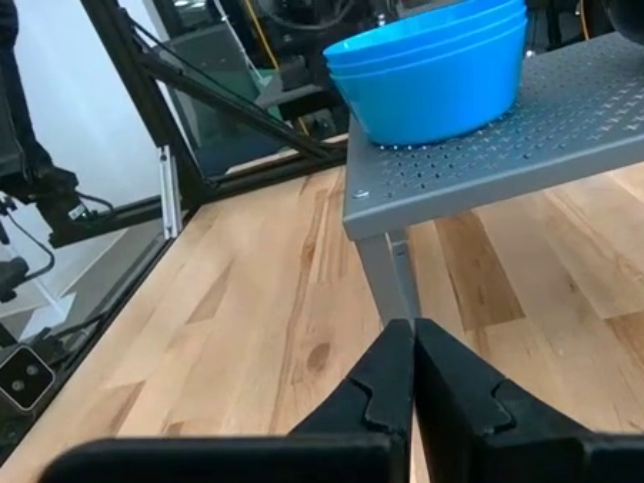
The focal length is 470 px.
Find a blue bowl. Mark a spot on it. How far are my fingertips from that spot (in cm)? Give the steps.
Where the fingertips would meet: at (413, 339), depth ≈ 10.9 cm
Blue bowl: at (427, 100), depth ≈ 24.8 cm
Ahead = object depth − fingertip depth = 24.8 − 10.9 = 13.9 cm
Right of the fingertips ≈ 2.1 cm
Down from the fingertips ≈ -10.3 cm
Straight-line distance = √(ahead² + right² + down²) = √(13.9² + 2.1² + (-10.3)²) = 17.4 cm
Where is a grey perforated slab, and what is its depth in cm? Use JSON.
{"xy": [614, 107], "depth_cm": 23.6}
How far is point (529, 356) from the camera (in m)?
0.294
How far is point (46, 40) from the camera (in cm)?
233.0
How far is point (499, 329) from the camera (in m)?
0.322
